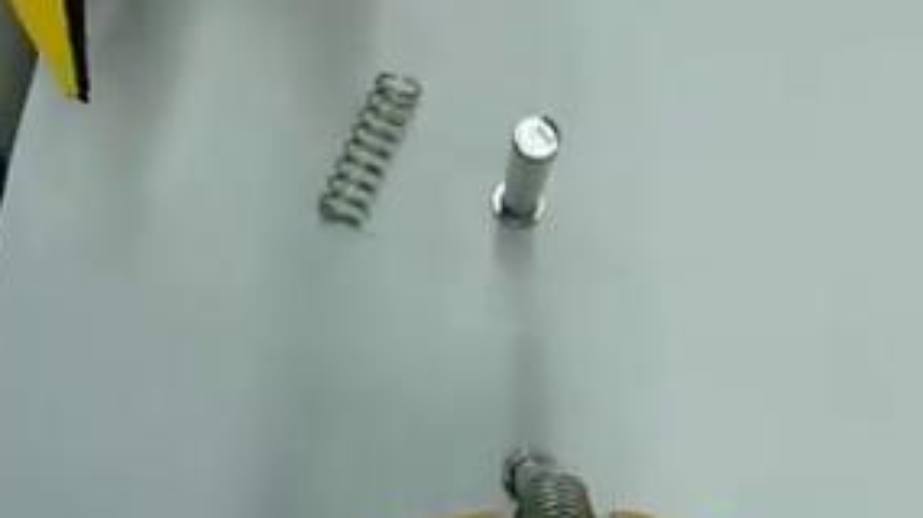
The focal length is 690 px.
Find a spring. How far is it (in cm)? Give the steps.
Location: (380, 127)
Edges: (336, 221), (401, 76)
Span in pixels = √((401 - 336)² + (221 - 76)²) = 159 px
True span ≈ 5.3 cm
Depth = focal length × true span / span in pixels = 690 × 5.3 / 159 = 23.0 cm
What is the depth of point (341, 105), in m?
0.228
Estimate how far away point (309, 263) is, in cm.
21.2
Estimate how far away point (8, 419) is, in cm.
18.5
